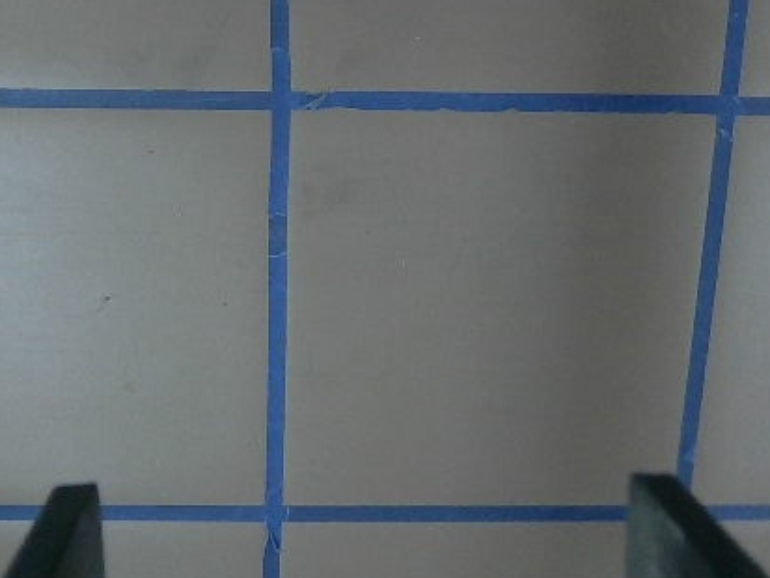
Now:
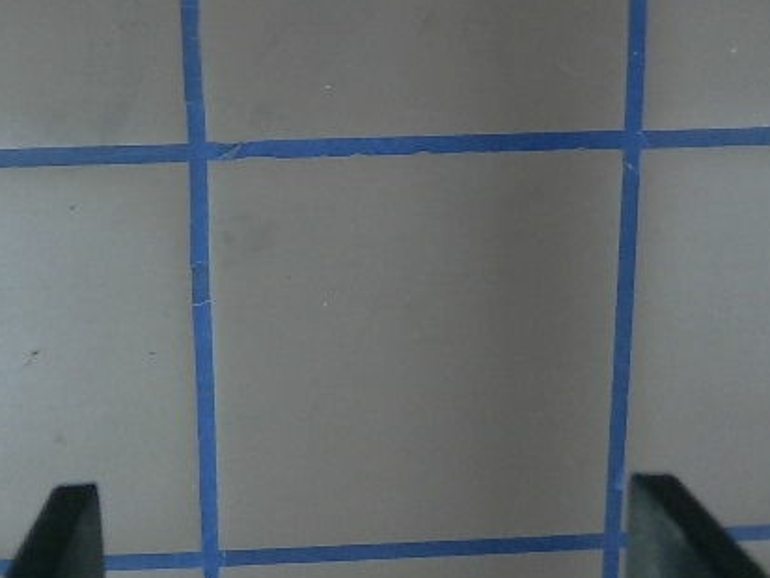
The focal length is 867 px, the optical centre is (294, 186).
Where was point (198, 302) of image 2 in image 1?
[273, 254]
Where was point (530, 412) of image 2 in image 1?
[604, 380]
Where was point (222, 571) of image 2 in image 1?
[285, 526]
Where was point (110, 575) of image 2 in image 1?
[171, 526]
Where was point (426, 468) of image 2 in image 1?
[495, 432]
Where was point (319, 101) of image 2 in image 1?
[408, 52]
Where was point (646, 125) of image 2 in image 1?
[742, 91]
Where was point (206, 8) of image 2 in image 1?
out of view
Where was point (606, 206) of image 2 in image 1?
[697, 172]
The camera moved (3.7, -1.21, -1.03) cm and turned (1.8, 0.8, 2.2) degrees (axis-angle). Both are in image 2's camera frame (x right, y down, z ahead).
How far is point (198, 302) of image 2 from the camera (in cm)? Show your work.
Same point in image 1: (273, 254)
Lens distortion: small
With the camera's turn undone = (273, 254) rotated by (-1.8, -0.8, -2.2) degrees = (264, 283)
Parallax in x = 264 − 198 = 66 px
Pixels from centre = 264 − 294 = -30 px
Depth = (focal length × move right − pixels from centre × move ahead) ÷ parallax = (867 × 3.7 − (-30) × (-1.03)) ÷ 66 = (3207.9 − 30.9) ÷ 66 = 3177 ÷ 66 = 48.1 cm
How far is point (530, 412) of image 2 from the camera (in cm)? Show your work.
Same point in image 1: (604, 380)
Lens distortion: small
With the camera's turn undone = (604, 380) rotated by (-1.8, -0.8, -2.2) degrees = (600, 396)
Parallax in x = 600 − 530 = 70 px
Pixels from centre = 600 − 294 = 306 px
Depth = (focal length × move right − pixels from centre × move ahead) ÷ parallax = (867 × 3.7 − 306 × (-1.03)) ÷ 70 = (3207.9 − (-315.18)) ÷ 70 = 3523.08 ÷ 70 = 50.3 cm
